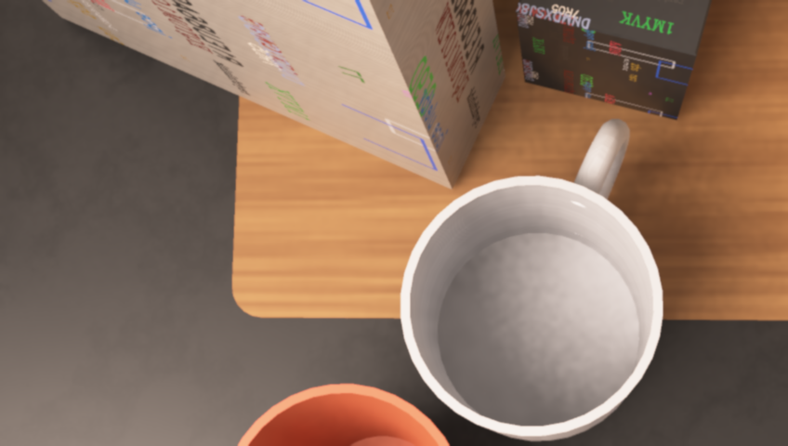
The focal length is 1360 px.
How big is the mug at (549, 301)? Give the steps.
Real size ≈ 8.8 cm
Edge pixels: (489, 183), (607, 415)
Apparent size = √((607 − 489)² + (415 − 183)²) = 260 px
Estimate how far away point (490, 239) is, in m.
0.554
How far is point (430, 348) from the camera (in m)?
0.521
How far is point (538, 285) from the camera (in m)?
0.560
